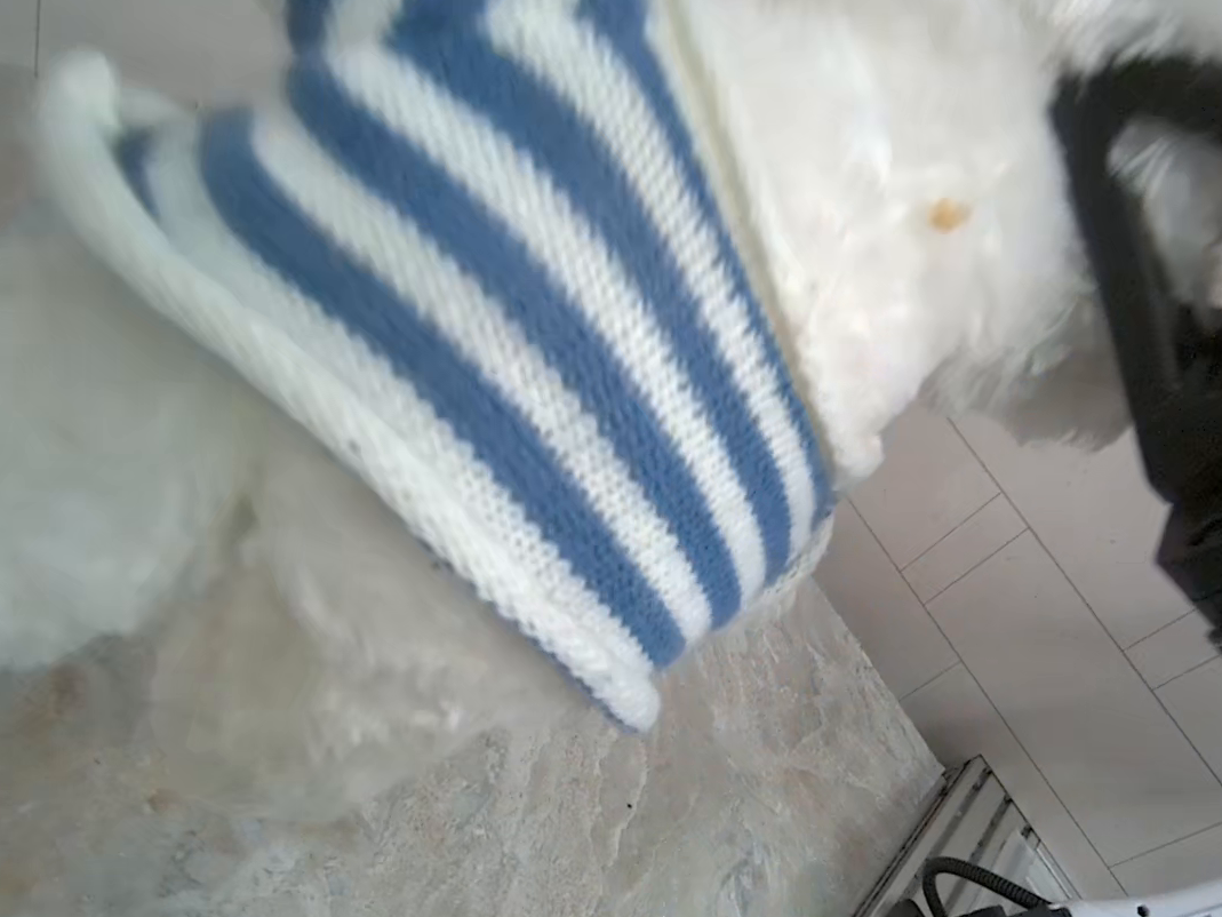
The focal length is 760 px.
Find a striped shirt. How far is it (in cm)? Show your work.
Location: (436, 239)
Endpoints: (316, 434), (670, 60)
Apparent span = √((670 - 316)² + (434 - 60)²) = 515 px
Physical span ≈ 6.5 cm
Distance from the camera = focal length × physical span / apparent span = 760 × 6.5 / 515 = 9.6 cm
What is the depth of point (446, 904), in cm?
37.5
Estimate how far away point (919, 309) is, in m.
0.136
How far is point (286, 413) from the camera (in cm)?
10.0
